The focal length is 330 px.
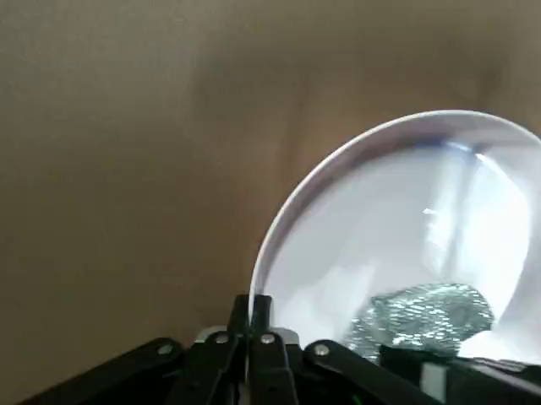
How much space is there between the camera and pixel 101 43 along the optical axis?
0.122 meters

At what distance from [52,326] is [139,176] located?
80 millimetres

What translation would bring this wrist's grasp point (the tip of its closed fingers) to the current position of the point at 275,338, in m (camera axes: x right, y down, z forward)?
(0.010, -0.008, -0.049)

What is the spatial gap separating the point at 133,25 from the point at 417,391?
0.151 meters

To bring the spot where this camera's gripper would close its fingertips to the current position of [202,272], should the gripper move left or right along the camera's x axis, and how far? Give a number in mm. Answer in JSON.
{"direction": "left", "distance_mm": 24}

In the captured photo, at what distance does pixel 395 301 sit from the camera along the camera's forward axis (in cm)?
16.8

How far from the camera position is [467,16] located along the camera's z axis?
0.479 ft

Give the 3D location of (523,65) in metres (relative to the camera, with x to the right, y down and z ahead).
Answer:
(0.122, -0.069, 0.158)

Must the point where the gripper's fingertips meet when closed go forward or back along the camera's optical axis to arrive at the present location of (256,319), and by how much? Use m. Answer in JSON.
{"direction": "back", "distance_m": 0.030}

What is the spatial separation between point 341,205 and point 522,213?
100 millimetres

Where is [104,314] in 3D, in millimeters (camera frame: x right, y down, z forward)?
(-77, 49, 150)

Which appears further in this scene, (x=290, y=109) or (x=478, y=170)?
(x=478, y=170)

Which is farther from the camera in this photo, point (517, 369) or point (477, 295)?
point (477, 295)

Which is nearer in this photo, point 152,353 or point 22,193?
point 152,353

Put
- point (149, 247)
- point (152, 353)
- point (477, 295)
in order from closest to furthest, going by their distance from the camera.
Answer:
point (152, 353) → point (149, 247) → point (477, 295)

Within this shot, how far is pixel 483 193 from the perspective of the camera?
16.6 centimetres

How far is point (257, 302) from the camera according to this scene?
0.462 ft

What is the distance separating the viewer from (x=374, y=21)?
0.139 meters

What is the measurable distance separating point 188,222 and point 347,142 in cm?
8.1

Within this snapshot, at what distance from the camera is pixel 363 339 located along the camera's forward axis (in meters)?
0.167

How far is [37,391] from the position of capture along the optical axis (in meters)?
0.153

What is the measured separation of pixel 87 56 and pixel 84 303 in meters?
0.104

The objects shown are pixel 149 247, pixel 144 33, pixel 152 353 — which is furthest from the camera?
pixel 149 247

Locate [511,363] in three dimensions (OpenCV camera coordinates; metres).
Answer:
(0.112, 0.073, 0.151)

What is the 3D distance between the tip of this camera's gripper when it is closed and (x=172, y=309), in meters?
0.039

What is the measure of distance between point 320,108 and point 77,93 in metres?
0.098

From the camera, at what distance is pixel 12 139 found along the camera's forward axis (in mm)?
125
